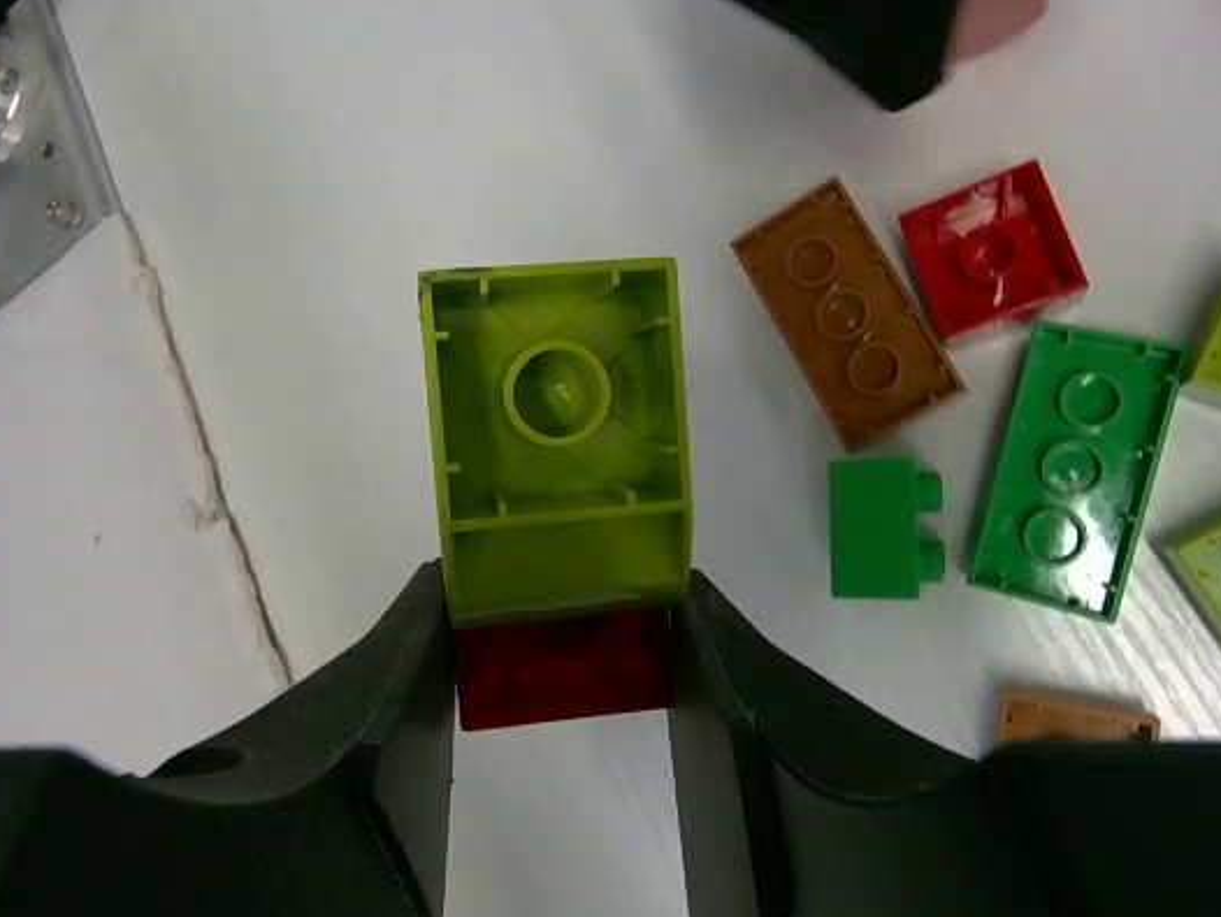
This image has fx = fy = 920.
Q: To keep a napkin apart from the green brick at (1094, 398), which side of the photo, right or left, should it be placed on?
A: Left.
Q: Would tapping the red lego at (992, 247) from the right move it closer to the middle of the image?
A: Yes.
